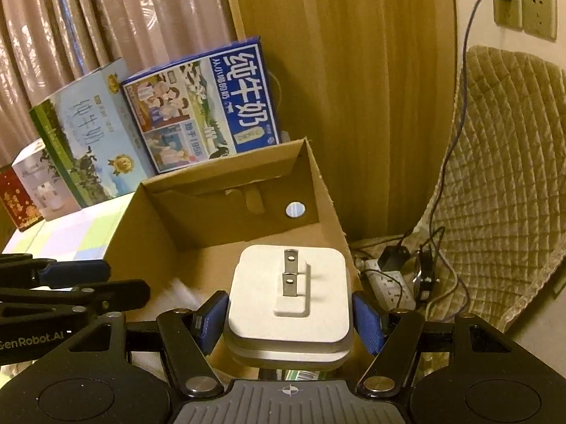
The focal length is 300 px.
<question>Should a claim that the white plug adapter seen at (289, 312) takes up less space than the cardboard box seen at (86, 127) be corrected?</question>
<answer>no</answer>
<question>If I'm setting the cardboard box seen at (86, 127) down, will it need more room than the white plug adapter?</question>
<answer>yes</answer>
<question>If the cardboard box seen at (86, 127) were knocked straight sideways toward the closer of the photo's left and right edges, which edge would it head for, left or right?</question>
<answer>left</answer>
